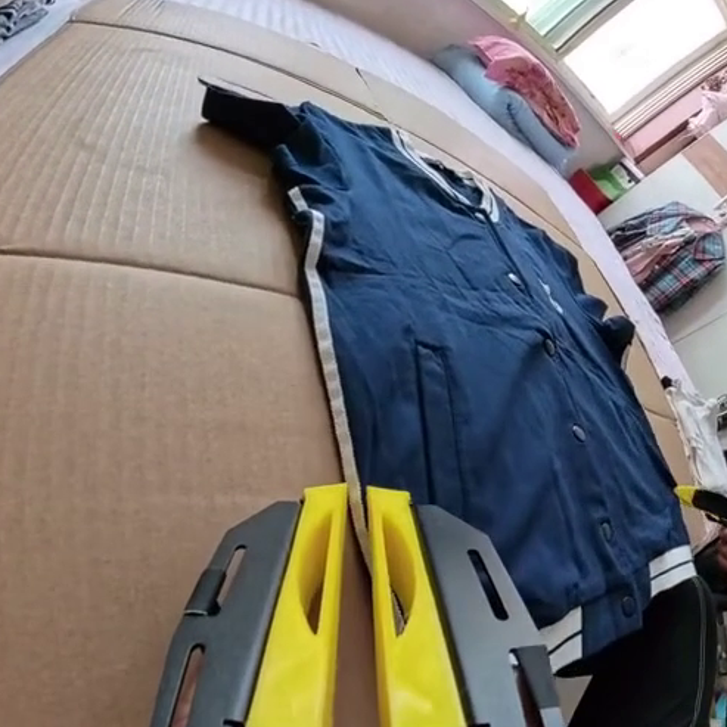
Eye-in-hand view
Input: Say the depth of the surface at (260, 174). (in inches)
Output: 12.9 inches.
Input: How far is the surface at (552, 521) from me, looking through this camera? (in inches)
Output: 11.3 inches.
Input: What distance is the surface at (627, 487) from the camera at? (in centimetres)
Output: 41.3 centimetres.
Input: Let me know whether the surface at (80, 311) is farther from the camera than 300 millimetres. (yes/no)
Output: No.
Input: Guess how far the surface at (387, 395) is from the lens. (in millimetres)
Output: 244 millimetres.
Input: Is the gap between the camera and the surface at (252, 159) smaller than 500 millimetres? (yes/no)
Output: Yes.
